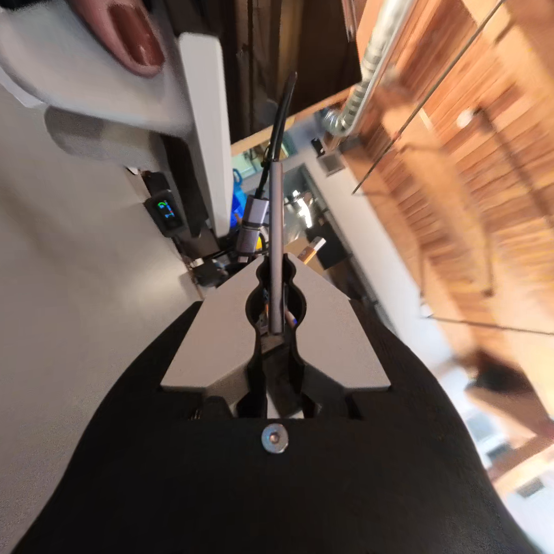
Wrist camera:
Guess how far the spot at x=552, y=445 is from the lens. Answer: approx. 2523 millimeters
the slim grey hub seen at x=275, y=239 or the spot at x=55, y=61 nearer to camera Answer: the spot at x=55, y=61
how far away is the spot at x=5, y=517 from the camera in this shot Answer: approx. 88 millimeters
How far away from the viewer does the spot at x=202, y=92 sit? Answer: approx. 78 millimeters
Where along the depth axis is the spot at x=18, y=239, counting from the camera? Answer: approx. 150 millimeters
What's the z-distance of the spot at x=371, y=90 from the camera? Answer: approx. 2447 millimeters
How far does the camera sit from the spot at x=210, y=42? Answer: approx. 74 millimeters
